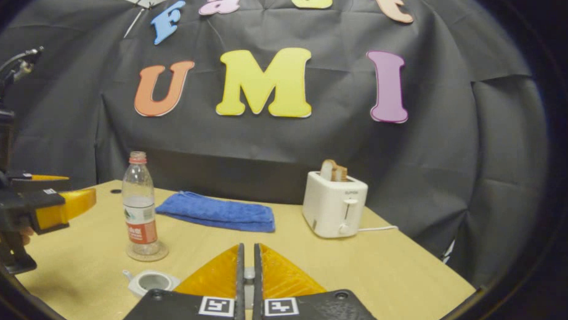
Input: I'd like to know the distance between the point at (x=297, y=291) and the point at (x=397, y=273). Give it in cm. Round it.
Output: about 35 centimetres
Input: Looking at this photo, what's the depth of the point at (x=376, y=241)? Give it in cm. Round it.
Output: about 43 centimetres
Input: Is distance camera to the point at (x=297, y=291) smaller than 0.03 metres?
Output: no
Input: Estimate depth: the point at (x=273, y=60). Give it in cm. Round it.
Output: about 65 centimetres
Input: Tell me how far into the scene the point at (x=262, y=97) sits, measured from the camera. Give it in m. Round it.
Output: about 0.66 metres
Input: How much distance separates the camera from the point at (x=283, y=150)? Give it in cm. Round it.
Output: about 66 centimetres
